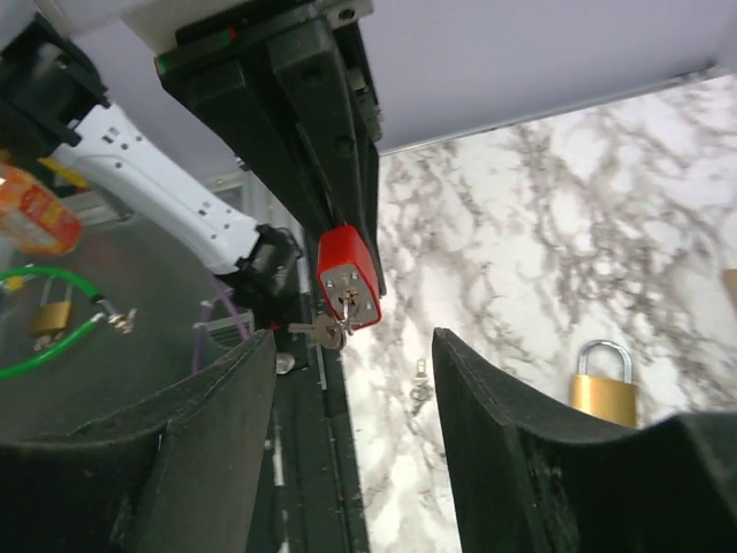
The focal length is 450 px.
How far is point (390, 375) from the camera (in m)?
0.561
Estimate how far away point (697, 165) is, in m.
0.650
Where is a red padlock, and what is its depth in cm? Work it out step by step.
Position in the image: (347, 273)
Endpoints: (332, 230), (364, 326)
Size in pixels = √((364 − 332)² + (326 − 230)²) = 101 px
Real size ≈ 4.3 cm
Distance from the camera = focal length × real size / size in pixels = 450 × 4.3 / 101 = 19.2 cm
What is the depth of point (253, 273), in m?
0.500
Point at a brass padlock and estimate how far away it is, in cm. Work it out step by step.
Position in the image: (605, 398)
Endpoints: (571, 383), (631, 383)
Size in pixels = 631 − 571 = 60 px
Real size ≈ 6.4 cm
Distance from the camera = focal length × real size / size in pixels = 450 × 6.4 / 60 = 48.0 cm
